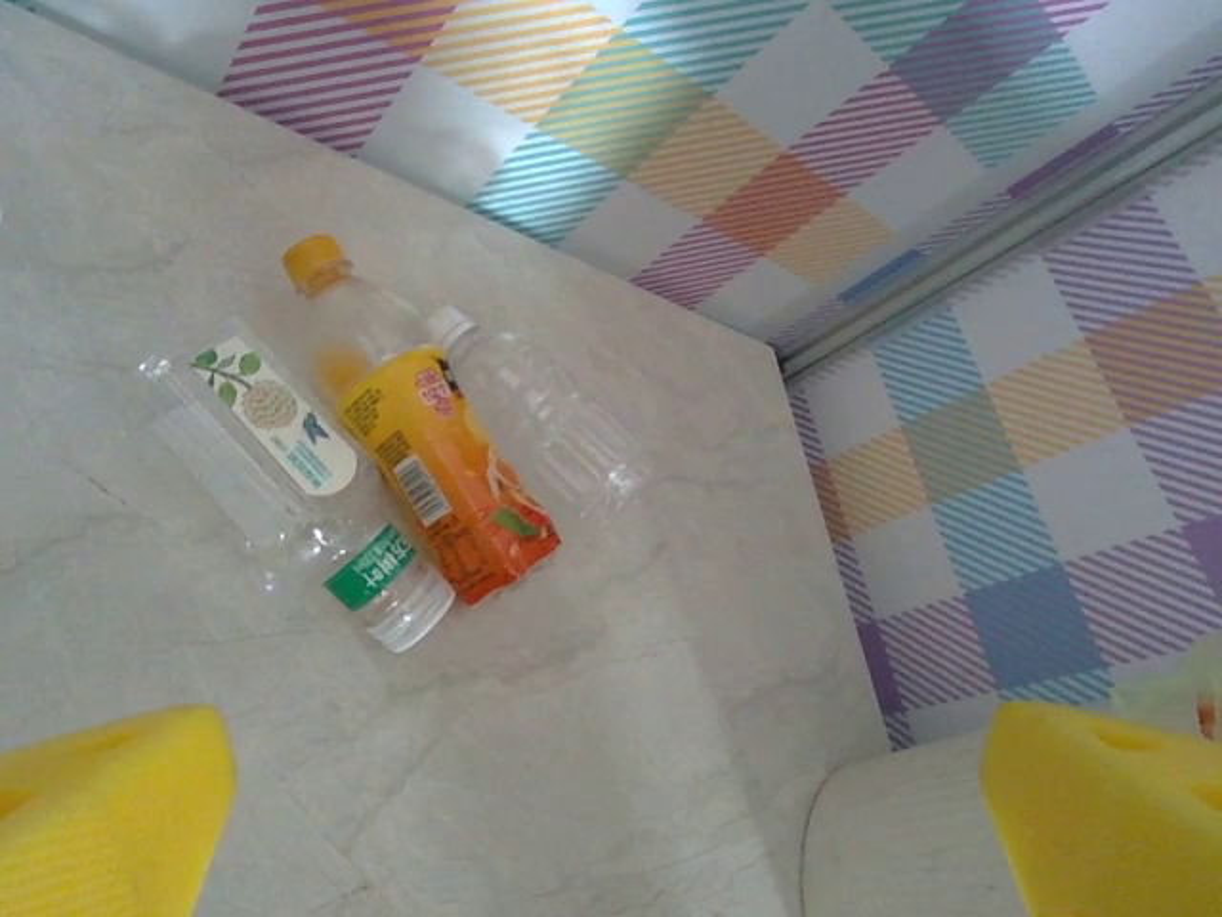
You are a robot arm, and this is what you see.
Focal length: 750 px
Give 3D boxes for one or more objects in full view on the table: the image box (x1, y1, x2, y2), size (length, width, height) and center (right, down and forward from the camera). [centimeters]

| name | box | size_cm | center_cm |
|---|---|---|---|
| clear plastic container | [141, 319, 454, 653] | [15.5, 4.6, 5.9] | [-13.8, 2.2, 32.8] |

